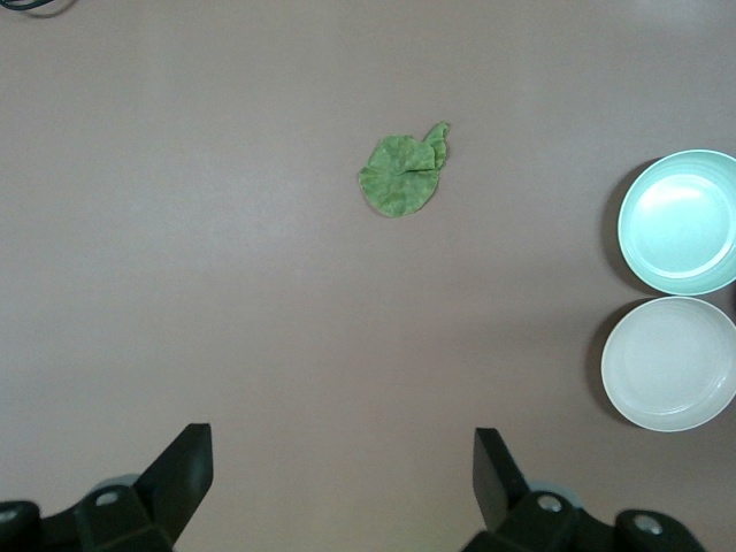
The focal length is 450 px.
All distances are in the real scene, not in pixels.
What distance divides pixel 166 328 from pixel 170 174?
0.233 meters

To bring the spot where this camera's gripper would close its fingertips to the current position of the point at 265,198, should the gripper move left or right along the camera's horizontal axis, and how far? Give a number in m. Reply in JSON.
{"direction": "left", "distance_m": 0.146}

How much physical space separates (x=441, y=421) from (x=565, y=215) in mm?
354

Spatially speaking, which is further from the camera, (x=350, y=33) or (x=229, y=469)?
(x=229, y=469)

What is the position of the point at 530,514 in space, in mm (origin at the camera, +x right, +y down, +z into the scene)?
(36, 53, 100)

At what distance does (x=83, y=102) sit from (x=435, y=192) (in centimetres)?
53.4

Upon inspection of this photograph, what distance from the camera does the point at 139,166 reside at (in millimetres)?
657

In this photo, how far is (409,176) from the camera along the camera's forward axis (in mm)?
636

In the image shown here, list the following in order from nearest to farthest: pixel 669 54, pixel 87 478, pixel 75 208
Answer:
pixel 669 54 → pixel 75 208 → pixel 87 478

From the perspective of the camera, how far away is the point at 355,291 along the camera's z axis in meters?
0.662

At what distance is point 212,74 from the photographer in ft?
2.094

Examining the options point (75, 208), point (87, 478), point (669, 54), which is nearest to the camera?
point (669, 54)

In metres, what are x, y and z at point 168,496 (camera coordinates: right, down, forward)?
(-0.055, 0.058, 0.119)

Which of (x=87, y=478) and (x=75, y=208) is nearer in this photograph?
(x=75, y=208)

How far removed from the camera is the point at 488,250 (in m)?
0.646

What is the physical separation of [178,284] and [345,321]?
259mm

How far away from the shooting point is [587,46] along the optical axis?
2.005ft

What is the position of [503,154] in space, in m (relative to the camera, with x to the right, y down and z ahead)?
(0.187, -0.180, 0.631)

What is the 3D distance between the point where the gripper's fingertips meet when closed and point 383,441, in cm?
55.2

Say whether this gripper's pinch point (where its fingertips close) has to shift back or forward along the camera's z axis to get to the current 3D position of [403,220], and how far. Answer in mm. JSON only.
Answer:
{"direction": "forward", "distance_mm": 484}

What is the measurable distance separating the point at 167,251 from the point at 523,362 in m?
0.559

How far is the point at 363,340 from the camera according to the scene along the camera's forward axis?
0.669m

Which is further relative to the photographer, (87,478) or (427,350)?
(87,478)

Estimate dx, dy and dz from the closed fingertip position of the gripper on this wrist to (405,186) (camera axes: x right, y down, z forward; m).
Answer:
(0.059, -0.197, 0.474)

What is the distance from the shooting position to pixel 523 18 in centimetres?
61.1

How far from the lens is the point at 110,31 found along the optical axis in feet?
2.095

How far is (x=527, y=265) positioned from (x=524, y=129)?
0.192 metres
